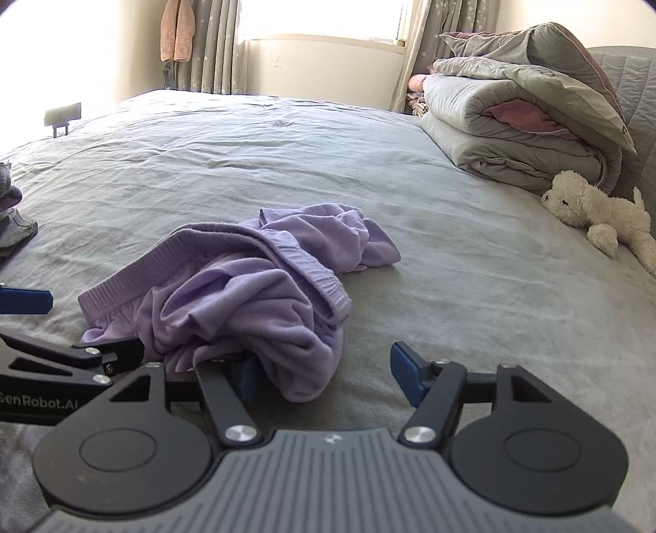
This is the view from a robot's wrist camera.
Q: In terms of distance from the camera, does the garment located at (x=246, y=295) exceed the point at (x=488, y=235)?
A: no
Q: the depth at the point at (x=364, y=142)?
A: 69 centimeters
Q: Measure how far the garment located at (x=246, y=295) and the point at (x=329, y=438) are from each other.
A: 7 centimeters
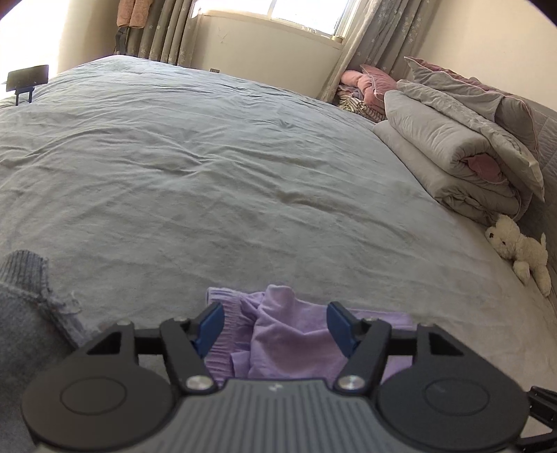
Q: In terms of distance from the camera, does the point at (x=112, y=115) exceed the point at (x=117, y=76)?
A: no
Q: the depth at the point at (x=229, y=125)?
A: 55 centimeters
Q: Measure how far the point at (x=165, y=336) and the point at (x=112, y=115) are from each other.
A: 57 centimeters
